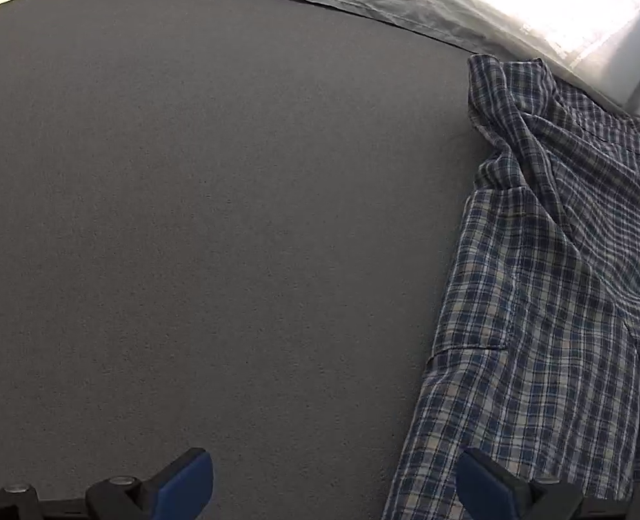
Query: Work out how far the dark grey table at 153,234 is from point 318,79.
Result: Roughly 18.7 cm
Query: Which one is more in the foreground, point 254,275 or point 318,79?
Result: Point 254,275
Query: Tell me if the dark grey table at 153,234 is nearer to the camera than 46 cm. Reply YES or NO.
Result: YES
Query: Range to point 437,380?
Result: Roughly 20.4 cm
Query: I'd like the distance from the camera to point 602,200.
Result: Roughly 31.0 cm
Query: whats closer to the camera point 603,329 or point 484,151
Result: Point 603,329
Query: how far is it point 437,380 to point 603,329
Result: Roughly 9.9 cm
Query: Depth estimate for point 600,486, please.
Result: Roughly 18.1 cm
